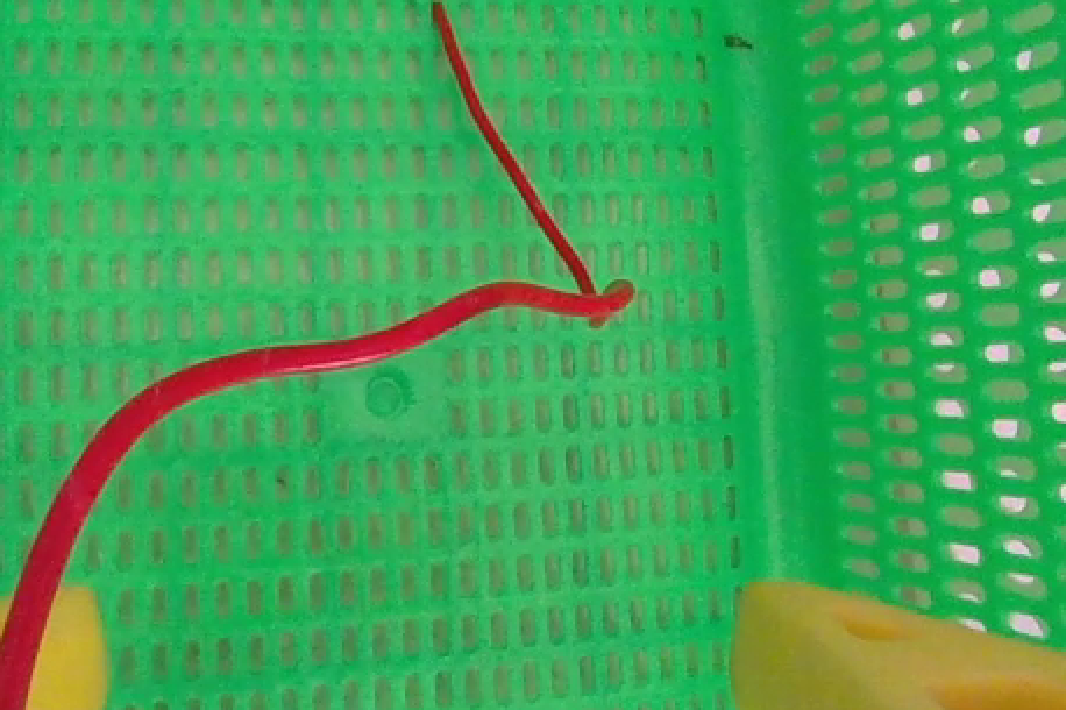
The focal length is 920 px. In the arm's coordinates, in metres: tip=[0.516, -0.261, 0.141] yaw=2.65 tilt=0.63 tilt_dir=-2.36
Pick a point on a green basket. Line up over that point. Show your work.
Green basket: at (68, 103)
Going straight down, the gripper lands at: (311, 519)
Gap right in the picture ≈ -0.053 m
Gap up in the picture ≈ 0.089 m
Picture right, in the arm's axes = (cos(yaw), sin(yaw)) = (cos(2.65), sin(2.65)) = (-0.882, 0.472)
Picture up, in the arm's axes = (-sin(yaw), cos(yaw)) = (-0.472, -0.882)
Move = gap right × picture right + gap up × picture up = -0.053 × (-0.882, 0.472) + 0.089 × (-0.472, -0.882) = (0.005, -0.104) m
New position = tip + move = (0.516, -0.261) + (0.005, -0.104) = (0.521, -0.365) m
Distance to move = √(0.005² + (-0.104)²) = 0.104 m
Lined up before the move (within 0.02 m)? 0.104 ≥ 0.02, so no
